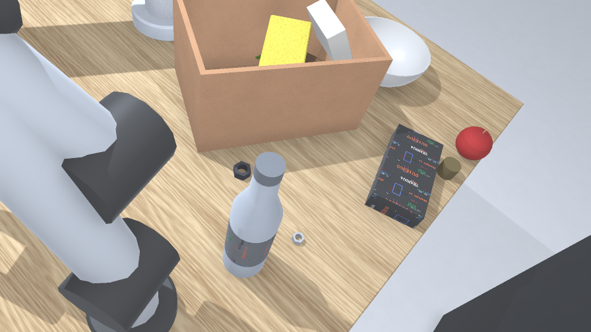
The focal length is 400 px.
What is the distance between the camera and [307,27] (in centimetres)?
67.9

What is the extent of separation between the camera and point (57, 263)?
0.516 meters

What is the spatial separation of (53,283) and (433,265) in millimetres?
1512

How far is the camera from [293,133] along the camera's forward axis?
0.707 meters

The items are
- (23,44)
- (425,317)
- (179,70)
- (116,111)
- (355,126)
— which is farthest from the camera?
(425,317)

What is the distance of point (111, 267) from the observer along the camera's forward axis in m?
0.353

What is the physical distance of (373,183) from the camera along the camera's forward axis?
0.696 meters

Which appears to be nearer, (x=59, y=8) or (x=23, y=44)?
(x=23, y=44)

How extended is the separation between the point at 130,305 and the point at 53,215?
12.0cm

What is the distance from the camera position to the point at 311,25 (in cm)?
68.2

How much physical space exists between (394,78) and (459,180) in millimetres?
228

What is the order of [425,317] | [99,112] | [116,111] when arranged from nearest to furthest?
1. [99,112]
2. [116,111]
3. [425,317]

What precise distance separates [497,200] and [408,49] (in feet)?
4.583

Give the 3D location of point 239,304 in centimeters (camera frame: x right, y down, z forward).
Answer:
(-7.5, 18.4, 53.5)

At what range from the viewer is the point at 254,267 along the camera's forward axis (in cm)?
53.4

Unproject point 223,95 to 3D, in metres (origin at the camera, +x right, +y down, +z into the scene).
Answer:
(-0.102, -0.099, 0.570)

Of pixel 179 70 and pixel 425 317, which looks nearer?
pixel 179 70

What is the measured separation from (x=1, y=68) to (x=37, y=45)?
1.904 feet

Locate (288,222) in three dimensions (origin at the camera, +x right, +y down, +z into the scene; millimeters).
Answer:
(-11, 88, 621)

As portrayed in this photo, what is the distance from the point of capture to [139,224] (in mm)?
397

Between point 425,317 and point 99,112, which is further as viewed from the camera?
point 425,317

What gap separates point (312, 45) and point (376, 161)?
10.85 inches

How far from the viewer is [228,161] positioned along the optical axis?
0.662 meters
